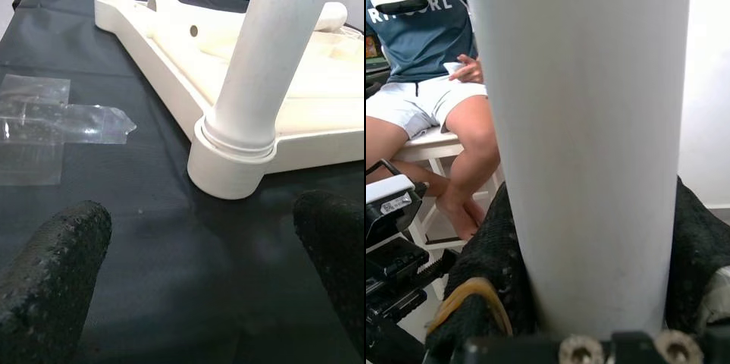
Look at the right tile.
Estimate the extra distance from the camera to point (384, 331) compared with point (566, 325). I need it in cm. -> 14.7
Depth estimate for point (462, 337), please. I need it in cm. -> 6.1
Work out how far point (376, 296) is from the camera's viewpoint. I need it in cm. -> 22.7
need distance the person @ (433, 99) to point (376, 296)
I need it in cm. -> 79.4
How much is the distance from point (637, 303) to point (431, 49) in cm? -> 105.0
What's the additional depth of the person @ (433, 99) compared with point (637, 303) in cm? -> 85.7
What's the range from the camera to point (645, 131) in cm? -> 6.1
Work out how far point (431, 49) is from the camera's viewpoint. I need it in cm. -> 94.6
